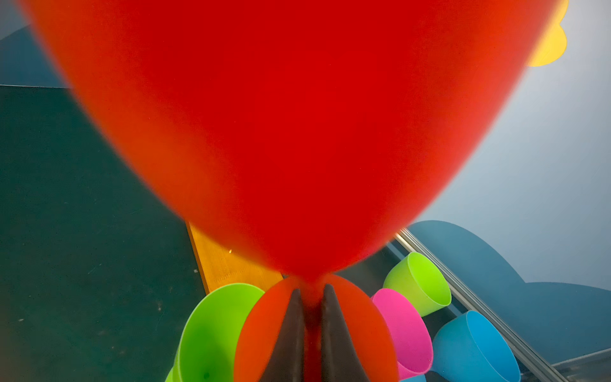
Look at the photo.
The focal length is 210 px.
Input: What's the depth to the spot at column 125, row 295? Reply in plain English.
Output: In this image, the depth of the spot at column 125, row 295 is roughly 0.283 m.
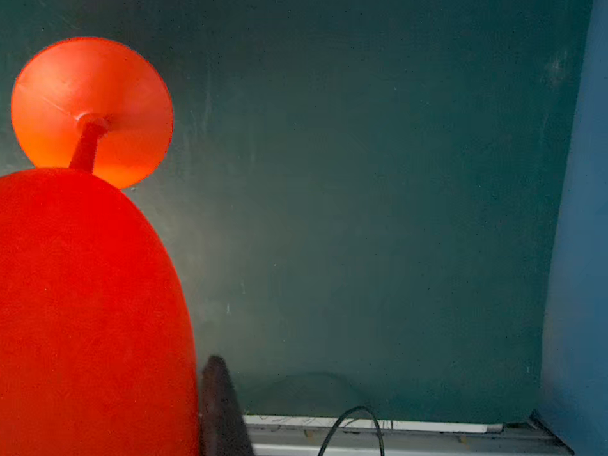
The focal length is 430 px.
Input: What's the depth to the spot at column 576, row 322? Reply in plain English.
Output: In this image, the depth of the spot at column 576, row 322 is roughly 0.448 m.
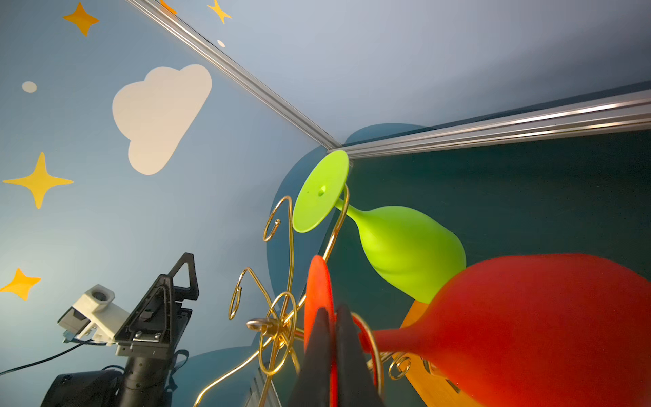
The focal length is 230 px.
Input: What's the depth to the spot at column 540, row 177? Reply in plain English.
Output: In this image, the depth of the spot at column 540, row 177 is roughly 0.368 m.
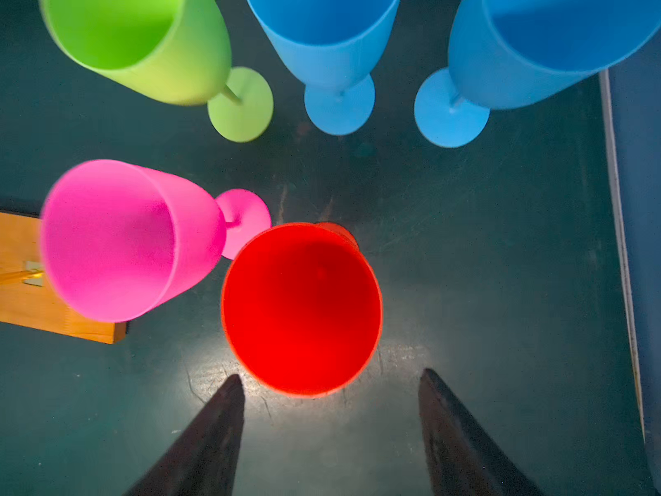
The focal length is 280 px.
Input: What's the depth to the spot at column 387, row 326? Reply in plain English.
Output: In this image, the depth of the spot at column 387, row 326 is roughly 0.310 m.
